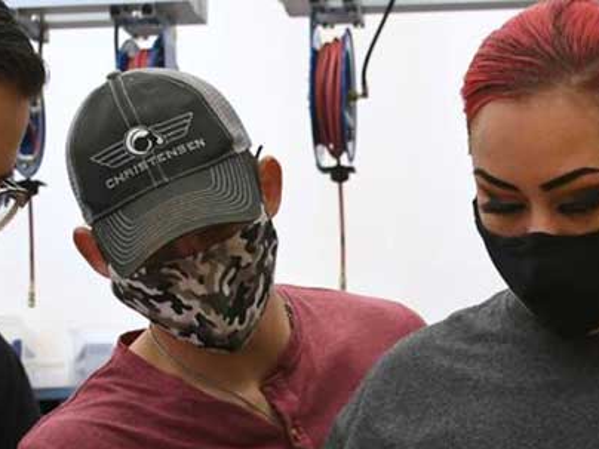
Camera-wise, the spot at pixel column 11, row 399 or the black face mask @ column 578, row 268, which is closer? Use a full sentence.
Of the spot at pixel column 11, row 399 and the black face mask @ column 578, row 268, the camera is closer to the black face mask @ column 578, row 268.
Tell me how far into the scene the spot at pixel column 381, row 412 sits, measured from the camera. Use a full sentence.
In camera coordinates, the spot at pixel column 381, row 412 has a depth of 1.76 m.
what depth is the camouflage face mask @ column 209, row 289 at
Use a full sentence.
The camouflage face mask @ column 209, row 289 sits 1.90 m from the camera.
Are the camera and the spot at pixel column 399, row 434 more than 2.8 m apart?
No.
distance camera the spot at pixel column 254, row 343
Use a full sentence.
Seen from the camera, the spot at pixel column 254, row 343 lies at a depth of 1.98 m.
